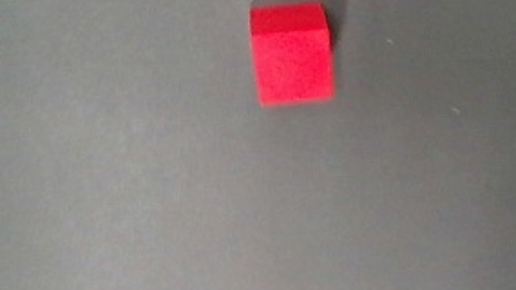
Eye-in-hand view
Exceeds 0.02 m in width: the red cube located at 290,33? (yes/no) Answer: Yes
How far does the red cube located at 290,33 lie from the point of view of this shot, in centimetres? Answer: Looks like 31.3 cm.
